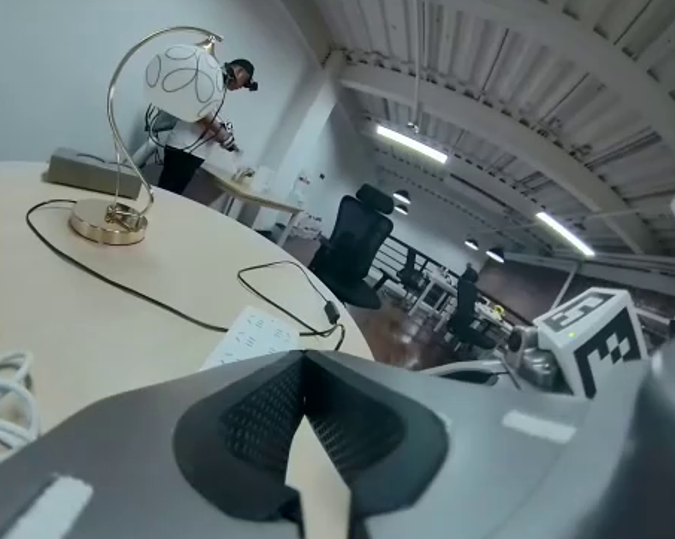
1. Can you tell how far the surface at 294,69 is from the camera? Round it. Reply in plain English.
2.1 m, roughly.
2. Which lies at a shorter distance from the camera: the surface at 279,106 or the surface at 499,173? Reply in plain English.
That would be the surface at 279,106.
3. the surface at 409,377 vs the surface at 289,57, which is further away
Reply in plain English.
Looks like the surface at 289,57.
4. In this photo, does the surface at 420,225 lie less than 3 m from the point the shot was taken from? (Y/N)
N
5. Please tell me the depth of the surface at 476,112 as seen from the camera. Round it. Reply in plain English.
About 2.2 m.
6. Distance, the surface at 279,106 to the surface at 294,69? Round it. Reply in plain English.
They're about 0.5 m apart.
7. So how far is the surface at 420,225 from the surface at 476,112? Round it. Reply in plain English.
~2.9 m
